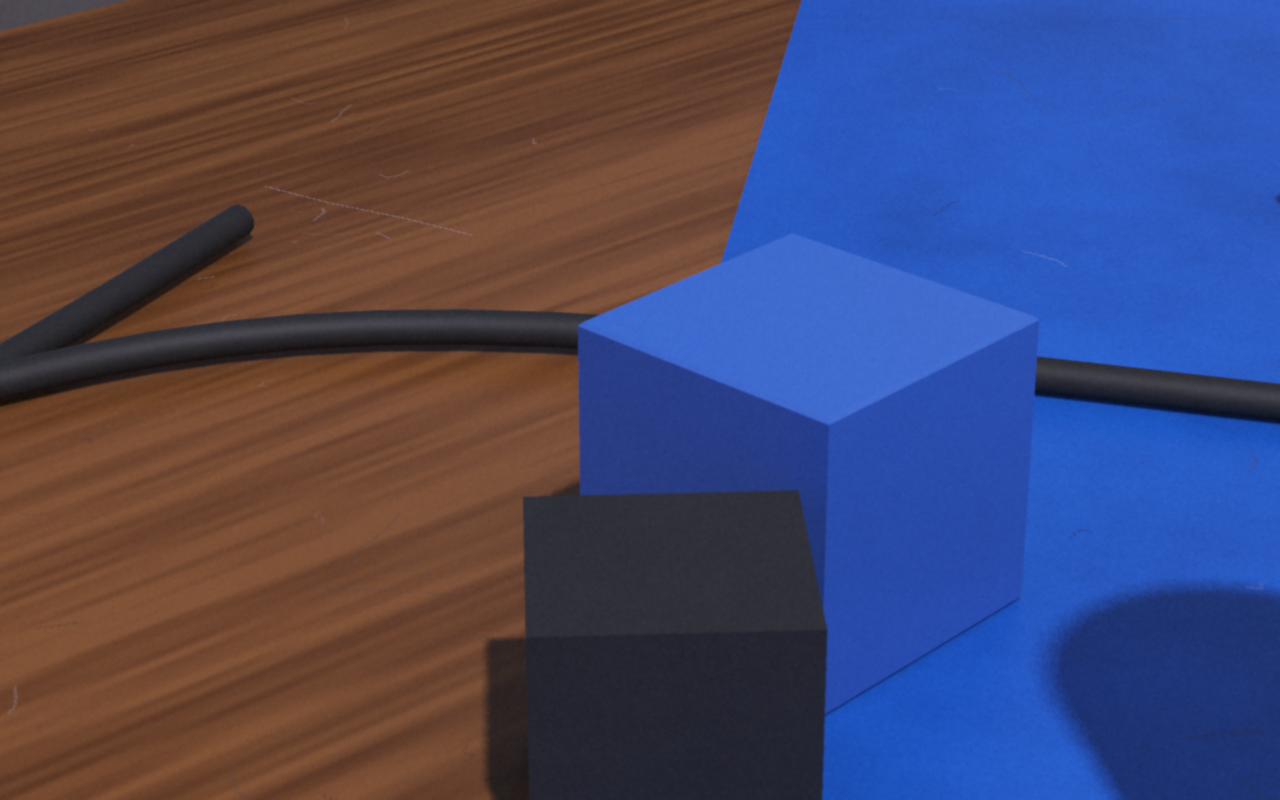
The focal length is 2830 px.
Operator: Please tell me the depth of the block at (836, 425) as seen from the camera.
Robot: ~39.0 centimetres
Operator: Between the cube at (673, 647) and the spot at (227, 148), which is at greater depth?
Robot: the spot at (227, 148)
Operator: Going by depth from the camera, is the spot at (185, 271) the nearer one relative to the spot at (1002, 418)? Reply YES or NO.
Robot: NO
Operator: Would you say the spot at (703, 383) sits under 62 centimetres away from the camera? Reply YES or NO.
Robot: YES
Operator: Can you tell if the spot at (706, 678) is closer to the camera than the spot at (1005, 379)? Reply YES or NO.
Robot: YES
